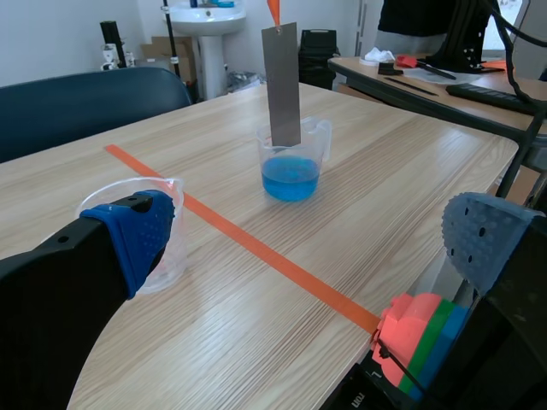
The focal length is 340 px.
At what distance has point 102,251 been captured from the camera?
82 mm

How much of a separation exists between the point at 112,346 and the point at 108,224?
24.4 centimetres

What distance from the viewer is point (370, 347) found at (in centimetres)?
29.2

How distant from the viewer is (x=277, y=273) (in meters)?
0.350

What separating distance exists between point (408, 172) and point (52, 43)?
1.963 m

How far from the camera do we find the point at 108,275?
0.084 metres

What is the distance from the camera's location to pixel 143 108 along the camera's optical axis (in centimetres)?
74.2

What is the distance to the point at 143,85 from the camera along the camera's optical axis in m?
0.741

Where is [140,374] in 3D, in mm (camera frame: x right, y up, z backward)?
(-106, -128, -261)

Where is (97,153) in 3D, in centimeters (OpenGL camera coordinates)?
(-30.6, 9.9, -57.0)

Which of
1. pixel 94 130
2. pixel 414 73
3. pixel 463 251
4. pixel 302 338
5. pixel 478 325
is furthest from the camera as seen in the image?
pixel 414 73

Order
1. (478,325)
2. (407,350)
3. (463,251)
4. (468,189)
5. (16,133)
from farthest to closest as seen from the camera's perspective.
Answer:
(16,133) > (468,189) > (407,350) > (478,325) > (463,251)

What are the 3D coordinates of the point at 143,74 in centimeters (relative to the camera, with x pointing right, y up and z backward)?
(-29.6, 30.3, -74.0)

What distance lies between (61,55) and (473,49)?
1.922 metres

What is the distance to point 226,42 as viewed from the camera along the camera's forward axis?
257.5 centimetres

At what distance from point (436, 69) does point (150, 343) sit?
1070 millimetres

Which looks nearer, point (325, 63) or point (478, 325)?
point (478, 325)

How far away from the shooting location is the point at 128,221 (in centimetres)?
9.0

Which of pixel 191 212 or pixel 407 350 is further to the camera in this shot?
pixel 191 212

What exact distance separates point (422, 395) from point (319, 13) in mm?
2837

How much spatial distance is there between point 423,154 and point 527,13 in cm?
231.5

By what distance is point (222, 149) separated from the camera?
1.924ft
